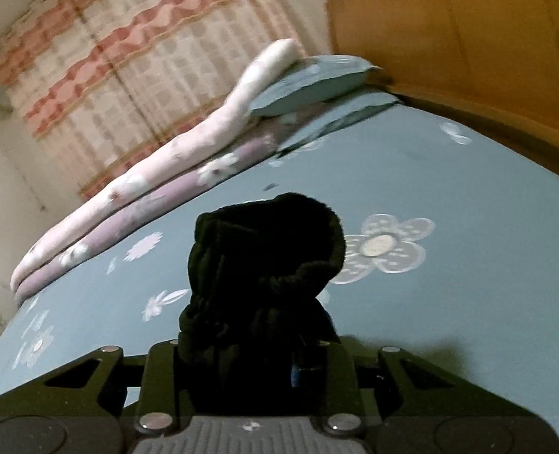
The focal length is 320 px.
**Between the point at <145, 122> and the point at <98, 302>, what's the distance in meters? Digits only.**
1.991

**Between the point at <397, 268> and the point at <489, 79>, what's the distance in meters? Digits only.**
0.385

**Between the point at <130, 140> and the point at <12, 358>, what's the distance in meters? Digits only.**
2.056

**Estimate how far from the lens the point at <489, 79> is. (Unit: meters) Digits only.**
0.421

